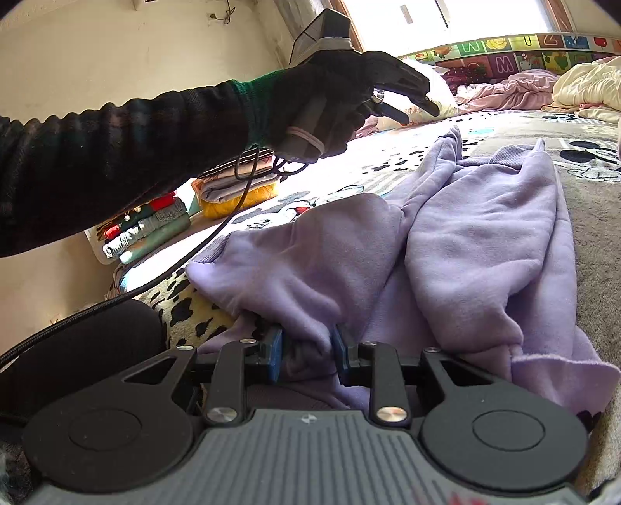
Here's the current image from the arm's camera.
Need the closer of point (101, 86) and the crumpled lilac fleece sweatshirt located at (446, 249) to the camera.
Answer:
The crumpled lilac fleece sweatshirt located at (446, 249).
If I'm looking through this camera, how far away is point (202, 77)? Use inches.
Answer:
70.4 inches.
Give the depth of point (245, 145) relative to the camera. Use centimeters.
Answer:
25.7 centimeters.
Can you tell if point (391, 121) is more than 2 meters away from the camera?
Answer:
Nope.
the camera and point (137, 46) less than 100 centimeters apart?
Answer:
Nope.
